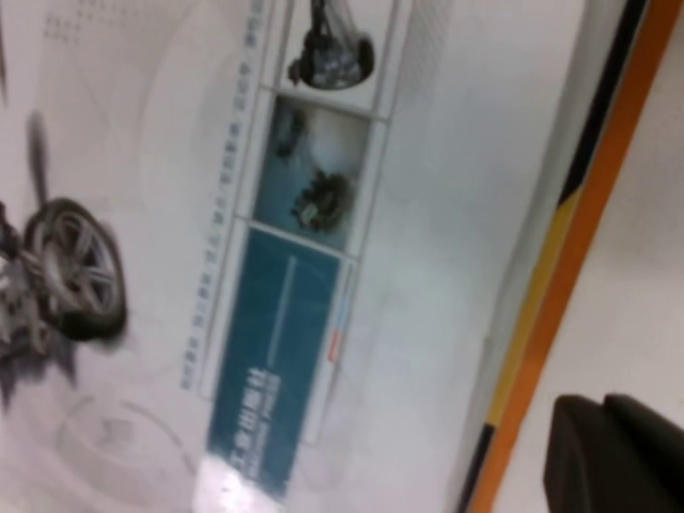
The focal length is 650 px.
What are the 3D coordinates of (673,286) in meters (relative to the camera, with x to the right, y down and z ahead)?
(0.083, 0.004, 0.163)

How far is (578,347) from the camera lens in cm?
17.3

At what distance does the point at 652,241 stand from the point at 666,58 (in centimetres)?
4.4

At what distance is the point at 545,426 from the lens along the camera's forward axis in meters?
0.178

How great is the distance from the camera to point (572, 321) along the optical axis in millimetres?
172

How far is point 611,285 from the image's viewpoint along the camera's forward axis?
0.552ft

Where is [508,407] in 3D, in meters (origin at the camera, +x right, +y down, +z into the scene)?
(0.039, 0.031, 0.149)

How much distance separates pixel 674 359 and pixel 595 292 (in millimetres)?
25

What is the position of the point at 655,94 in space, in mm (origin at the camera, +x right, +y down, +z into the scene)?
(77, -43, 161)

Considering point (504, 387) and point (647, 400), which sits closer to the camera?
point (504, 387)

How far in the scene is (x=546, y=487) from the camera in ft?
0.394

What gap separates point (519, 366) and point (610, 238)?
0.046 metres

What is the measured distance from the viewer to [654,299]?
6.49 inches

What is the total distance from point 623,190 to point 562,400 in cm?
7.4

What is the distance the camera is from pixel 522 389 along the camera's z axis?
152 millimetres

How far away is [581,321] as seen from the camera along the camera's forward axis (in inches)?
6.76

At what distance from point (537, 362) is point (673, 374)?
0.131 ft

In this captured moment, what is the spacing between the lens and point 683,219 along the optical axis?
6.33 inches
